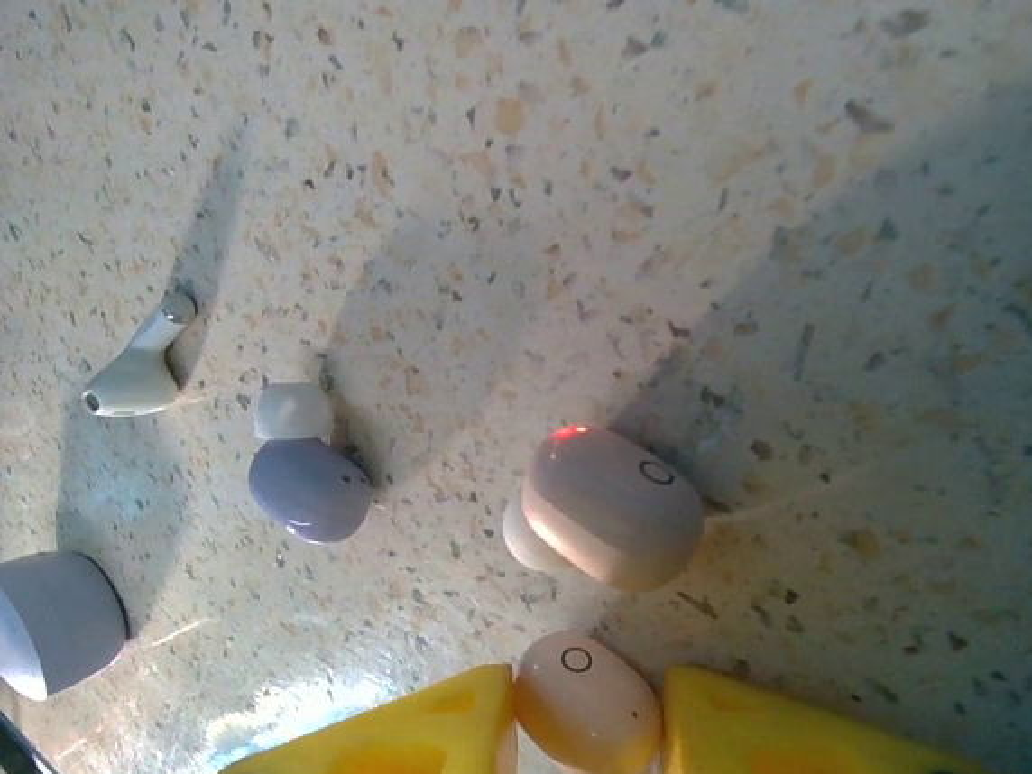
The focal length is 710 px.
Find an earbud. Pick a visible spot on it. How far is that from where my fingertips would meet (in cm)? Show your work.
Where the fingertips would meet: pixel (590, 702), depth ~ 9.3 cm
Earbud: pixel (587, 700), depth ~ 8.7 cm
Forward = object depth - fingertip depth = 8.7 - 9.3 = -0.6 cm
Right of the fingertips ~ 0.0 cm
Down from the fingertips ~ -0.2 cm
Straight-line distance = sqrt(forward**2 + right**2 + down**2) = sqrt((-0.6)**2 + 0.0**2 + (-0.2)**2) = 0.6 cm
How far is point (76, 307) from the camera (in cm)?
16.8
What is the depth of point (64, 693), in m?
0.29
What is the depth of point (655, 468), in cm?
7.8
